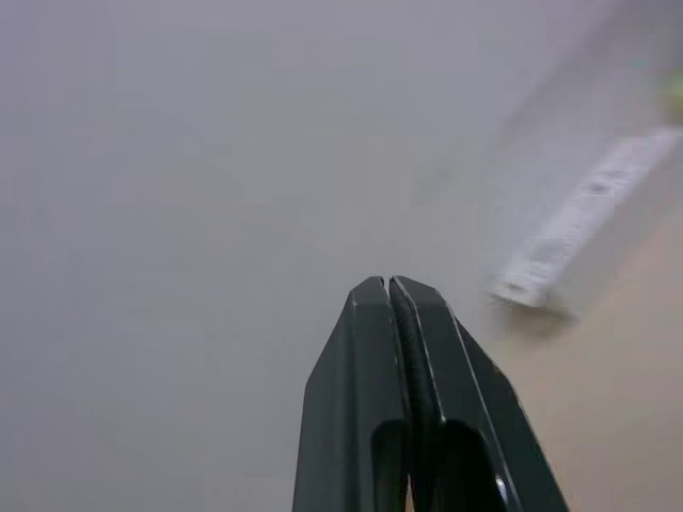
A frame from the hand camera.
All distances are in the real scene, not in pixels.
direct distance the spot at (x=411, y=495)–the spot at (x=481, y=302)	51.3 cm
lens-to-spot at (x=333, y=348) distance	7.5 cm
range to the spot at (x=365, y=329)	7.3 cm
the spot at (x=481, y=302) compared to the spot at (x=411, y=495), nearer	The spot at (x=411, y=495)
